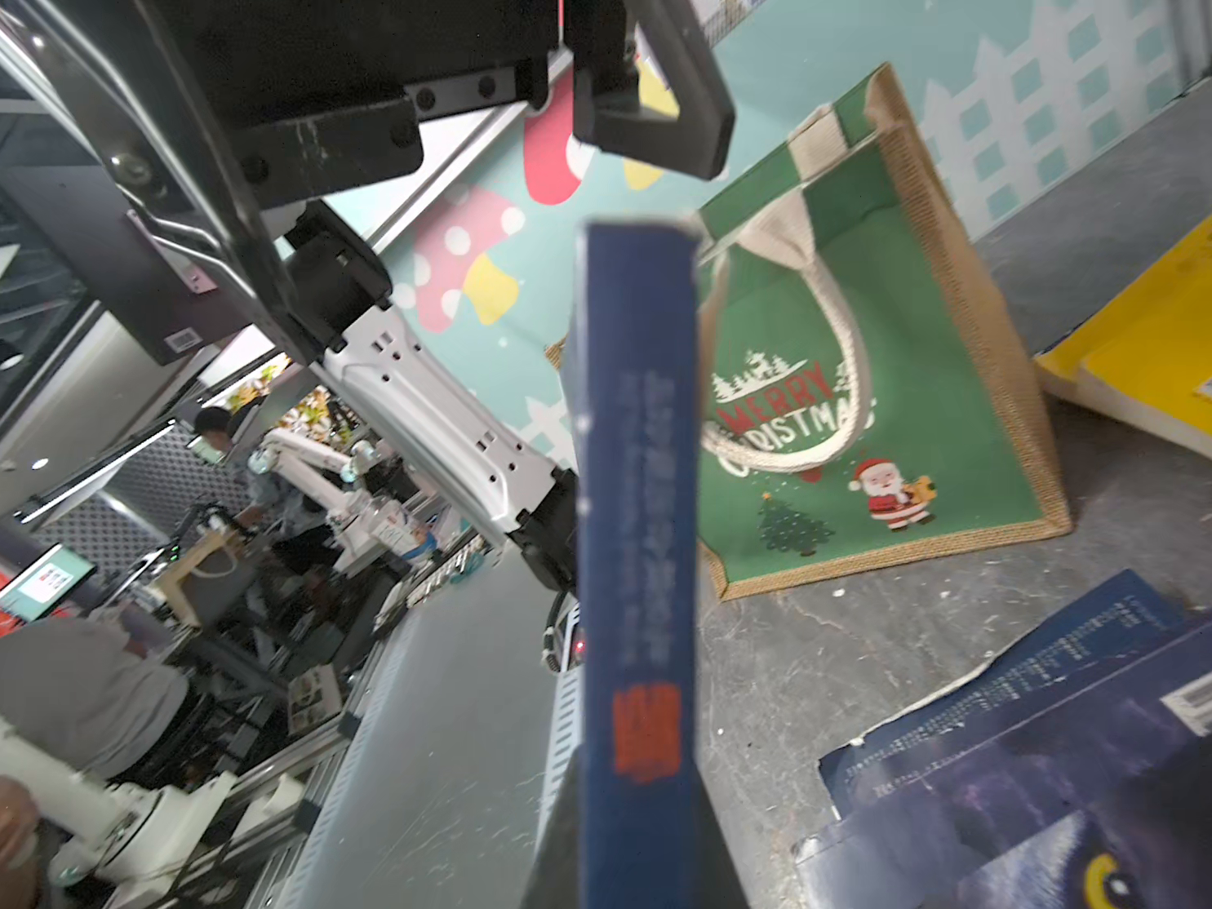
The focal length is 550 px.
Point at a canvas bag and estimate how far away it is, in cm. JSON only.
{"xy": [876, 440], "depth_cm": 34.5}
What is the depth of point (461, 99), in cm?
16.6
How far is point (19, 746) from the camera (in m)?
0.690
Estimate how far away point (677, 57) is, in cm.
13.7
